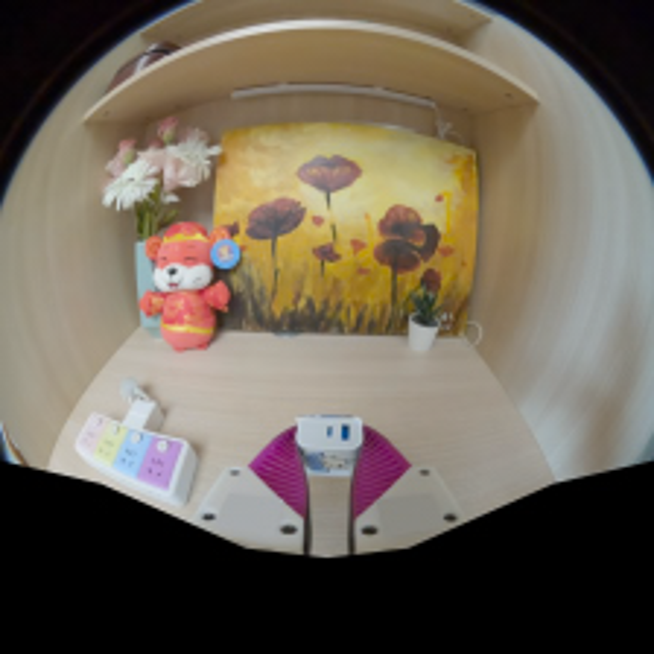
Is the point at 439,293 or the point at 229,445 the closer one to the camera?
the point at 229,445

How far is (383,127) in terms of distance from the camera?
37.7 cm

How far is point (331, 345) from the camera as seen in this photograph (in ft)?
1.508

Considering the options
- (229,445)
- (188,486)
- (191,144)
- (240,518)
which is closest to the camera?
(240,518)

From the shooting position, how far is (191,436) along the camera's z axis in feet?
0.882

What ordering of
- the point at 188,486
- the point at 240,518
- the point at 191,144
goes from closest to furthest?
the point at 240,518 < the point at 188,486 < the point at 191,144

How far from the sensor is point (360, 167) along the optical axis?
38.2 centimetres

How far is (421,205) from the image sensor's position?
1.325 ft

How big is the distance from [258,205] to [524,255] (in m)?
0.456

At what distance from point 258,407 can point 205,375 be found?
11.7 centimetres

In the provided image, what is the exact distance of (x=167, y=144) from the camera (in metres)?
0.304

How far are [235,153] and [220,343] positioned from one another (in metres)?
0.363

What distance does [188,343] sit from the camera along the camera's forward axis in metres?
0.407

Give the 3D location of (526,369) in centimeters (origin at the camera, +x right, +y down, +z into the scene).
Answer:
(30.8, 6.7, 29.9)

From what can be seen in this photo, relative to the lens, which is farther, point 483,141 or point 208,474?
point 483,141

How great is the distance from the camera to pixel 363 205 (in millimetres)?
407

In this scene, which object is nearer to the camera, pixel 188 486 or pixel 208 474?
pixel 188 486

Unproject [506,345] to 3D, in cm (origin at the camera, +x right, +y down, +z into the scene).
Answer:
(30.6, 3.4, 35.7)

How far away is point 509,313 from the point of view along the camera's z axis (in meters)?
0.351

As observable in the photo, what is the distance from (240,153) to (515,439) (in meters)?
0.649

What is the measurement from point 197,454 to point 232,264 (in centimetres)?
30.7

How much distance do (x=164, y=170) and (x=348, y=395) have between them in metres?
0.475

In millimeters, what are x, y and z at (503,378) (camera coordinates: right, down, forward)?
(305, 90, 358)
